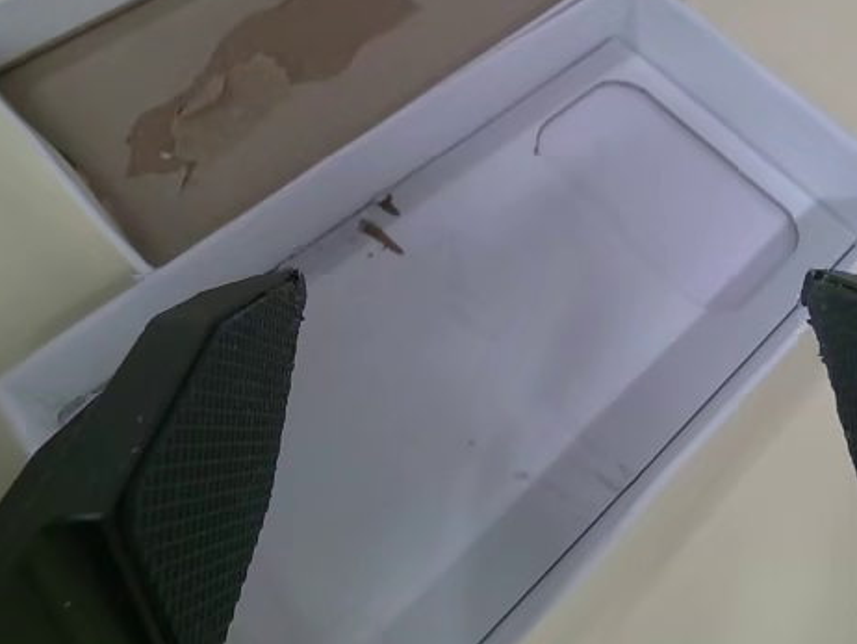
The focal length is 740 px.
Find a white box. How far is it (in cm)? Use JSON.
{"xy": [622, 199], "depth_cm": 19.8}
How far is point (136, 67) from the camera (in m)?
0.20
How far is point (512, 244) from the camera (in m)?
0.19
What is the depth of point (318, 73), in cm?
20.5
